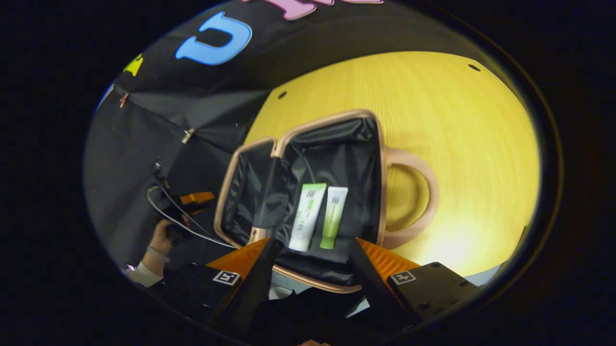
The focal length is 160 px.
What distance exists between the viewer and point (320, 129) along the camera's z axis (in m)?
0.303

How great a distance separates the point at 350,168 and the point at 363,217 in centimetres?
10.5

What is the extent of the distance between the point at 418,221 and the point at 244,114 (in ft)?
3.013

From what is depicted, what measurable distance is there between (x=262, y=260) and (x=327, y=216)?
174 millimetres

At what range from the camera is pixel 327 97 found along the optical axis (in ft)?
1.419

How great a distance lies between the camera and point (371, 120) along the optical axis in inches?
8.79

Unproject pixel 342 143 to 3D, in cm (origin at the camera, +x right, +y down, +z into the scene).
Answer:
(7.1, -7.8, 30.2)

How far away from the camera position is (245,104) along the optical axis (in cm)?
72.8

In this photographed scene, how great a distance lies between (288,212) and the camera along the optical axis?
316 mm

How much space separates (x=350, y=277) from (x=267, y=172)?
10.48 inches

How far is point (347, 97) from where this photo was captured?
38.4 centimetres

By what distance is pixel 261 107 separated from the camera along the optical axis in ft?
2.537

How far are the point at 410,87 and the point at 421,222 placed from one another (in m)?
0.370

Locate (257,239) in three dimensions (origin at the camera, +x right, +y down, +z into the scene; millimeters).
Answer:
(-96, 134, 261)

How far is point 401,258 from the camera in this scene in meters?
0.089

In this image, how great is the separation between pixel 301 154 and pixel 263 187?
13.1cm

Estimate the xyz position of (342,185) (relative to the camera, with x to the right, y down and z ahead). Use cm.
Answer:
(6.4, 1.7, 27.6)

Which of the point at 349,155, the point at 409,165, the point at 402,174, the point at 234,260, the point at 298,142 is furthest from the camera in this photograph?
the point at 298,142

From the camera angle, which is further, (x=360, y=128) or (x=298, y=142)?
(x=298, y=142)

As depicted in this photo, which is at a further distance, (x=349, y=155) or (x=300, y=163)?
(x=300, y=163)

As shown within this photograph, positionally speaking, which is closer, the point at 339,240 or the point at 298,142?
the point at 339,240

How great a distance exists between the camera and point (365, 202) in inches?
9.23

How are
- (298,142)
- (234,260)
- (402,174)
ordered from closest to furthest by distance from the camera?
(234,260)
(402,174)
(298,142)
